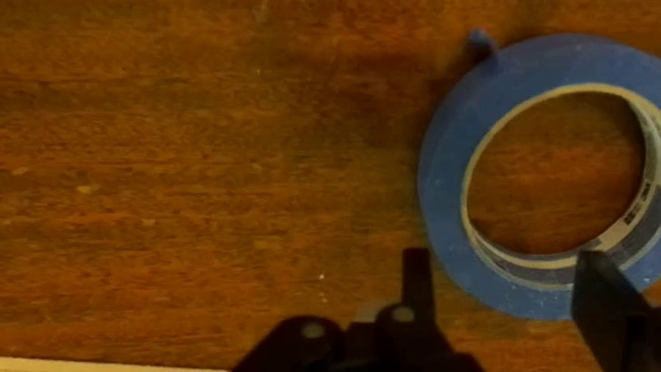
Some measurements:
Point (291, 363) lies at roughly 0.107 m from the camera.
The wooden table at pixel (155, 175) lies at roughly 0.235 m from the camera.
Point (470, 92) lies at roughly 0.203 m from the camera.
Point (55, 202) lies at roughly 0.239 m from the camera.
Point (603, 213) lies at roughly 0.238 m from the camera.
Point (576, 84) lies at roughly 0.195 m from the camera.
